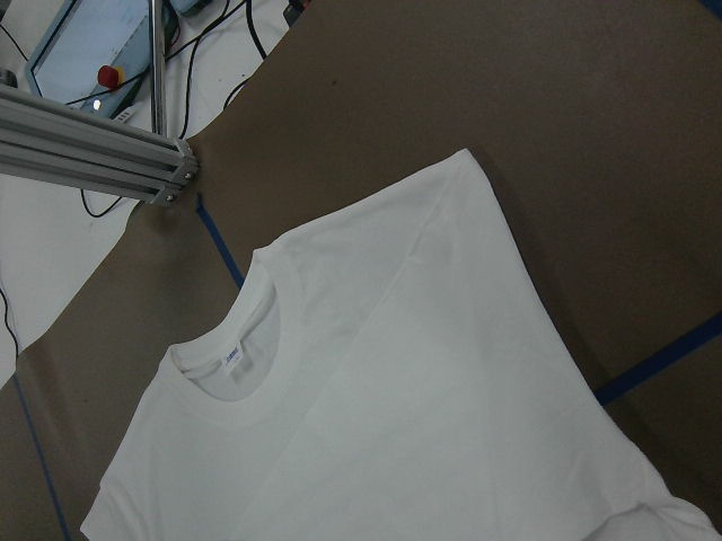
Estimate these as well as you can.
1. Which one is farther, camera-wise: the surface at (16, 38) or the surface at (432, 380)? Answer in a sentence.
The surface at (16, 38) is the more distant one.
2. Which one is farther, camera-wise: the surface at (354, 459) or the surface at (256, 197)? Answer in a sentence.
The surface at (256, 197) is the more distant one.
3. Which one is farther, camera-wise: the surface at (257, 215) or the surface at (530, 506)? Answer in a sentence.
The surface at (257, 215) is the more distant one.
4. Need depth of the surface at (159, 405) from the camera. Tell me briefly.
54.4 cm or so.
